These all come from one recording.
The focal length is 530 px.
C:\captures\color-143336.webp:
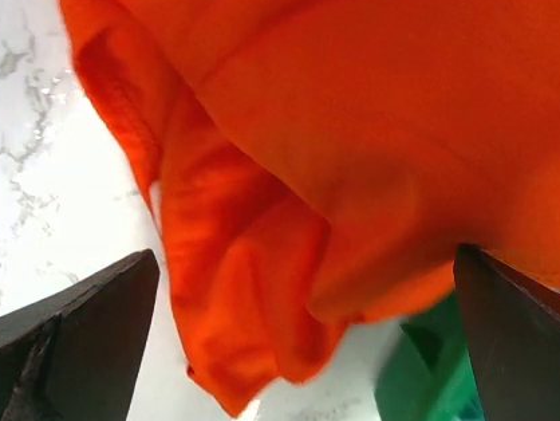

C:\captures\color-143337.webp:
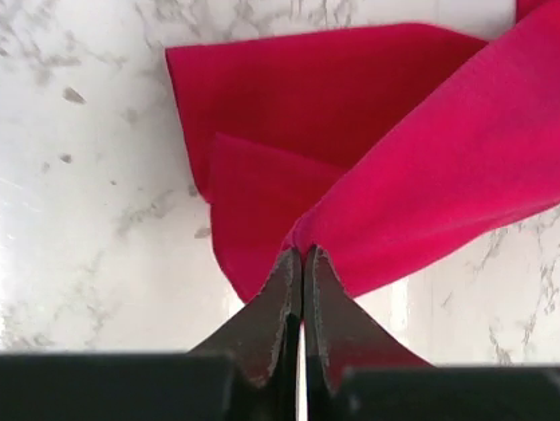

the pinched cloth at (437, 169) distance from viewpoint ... 26.0 centimeters
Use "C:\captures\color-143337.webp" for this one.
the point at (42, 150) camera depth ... 28.2 centimeters
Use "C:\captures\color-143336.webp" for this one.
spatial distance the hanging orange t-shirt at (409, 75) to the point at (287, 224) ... 7.8 centimeters
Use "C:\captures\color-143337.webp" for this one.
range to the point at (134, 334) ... 30.8 centimeters
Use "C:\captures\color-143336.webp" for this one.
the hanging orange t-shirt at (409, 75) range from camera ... 13.1 centimeters
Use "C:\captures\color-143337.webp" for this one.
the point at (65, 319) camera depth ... 29.4 centimeters
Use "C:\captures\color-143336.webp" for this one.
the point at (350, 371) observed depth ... 25.4 centimeters
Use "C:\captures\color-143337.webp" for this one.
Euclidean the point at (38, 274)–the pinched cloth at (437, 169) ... 21.7 centimeters
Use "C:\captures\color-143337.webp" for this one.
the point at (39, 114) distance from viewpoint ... 28.0 centimeters
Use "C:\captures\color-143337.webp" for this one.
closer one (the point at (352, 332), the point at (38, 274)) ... The point at (352, 332)
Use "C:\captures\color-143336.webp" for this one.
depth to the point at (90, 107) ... 19.4 centimeters
